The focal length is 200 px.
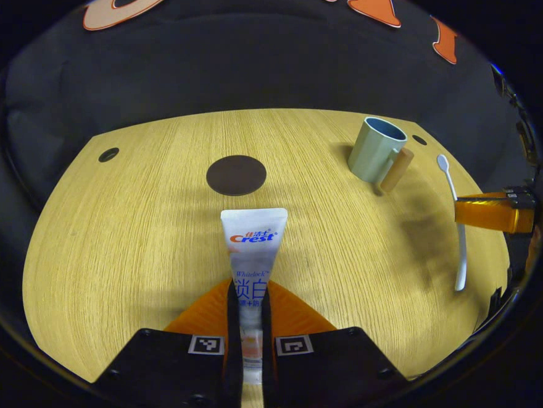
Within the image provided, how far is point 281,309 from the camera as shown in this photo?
92 mm

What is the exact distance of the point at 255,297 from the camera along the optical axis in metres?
0.10

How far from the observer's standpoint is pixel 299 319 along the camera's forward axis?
82 millimetres

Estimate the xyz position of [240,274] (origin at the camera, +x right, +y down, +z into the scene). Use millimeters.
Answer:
(-16, 43, 98)

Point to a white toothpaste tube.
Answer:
[252, 240]

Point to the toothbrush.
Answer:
(463, 251)

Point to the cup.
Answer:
(376, 149)

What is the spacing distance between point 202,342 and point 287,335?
0.04m

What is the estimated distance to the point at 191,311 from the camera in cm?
8.2

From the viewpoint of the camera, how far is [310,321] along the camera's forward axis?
0.08m

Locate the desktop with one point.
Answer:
(138, 234)

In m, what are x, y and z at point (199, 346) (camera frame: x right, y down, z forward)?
(-0.026, 0.064, 0.054)

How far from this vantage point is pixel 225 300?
0.312 feet

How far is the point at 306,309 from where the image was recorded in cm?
9.1

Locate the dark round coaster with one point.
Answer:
[236,175]

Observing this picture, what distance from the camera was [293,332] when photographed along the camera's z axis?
0.07m
